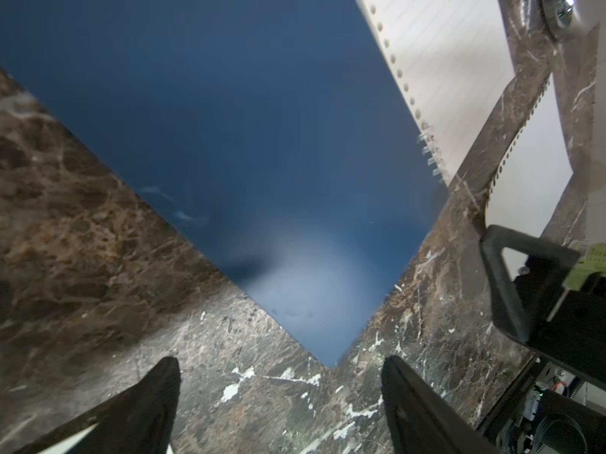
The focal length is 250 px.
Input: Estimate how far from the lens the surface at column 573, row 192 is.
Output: 16.2 in
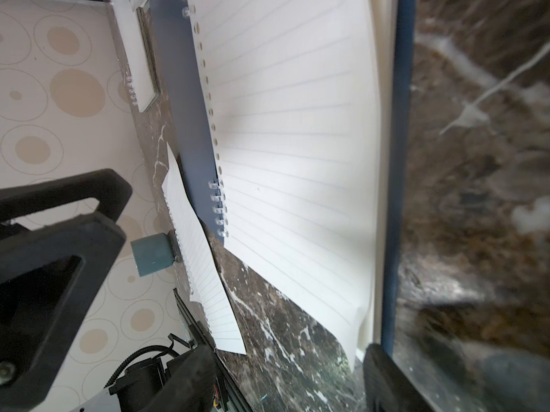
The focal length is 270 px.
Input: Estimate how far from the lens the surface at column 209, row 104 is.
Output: 7.9 in
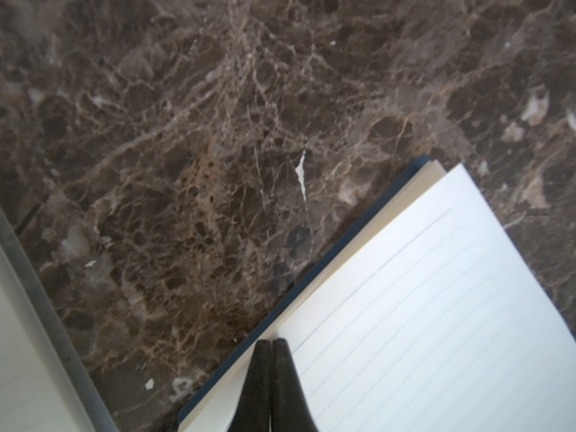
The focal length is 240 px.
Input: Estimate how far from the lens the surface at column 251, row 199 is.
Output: 3.8 in
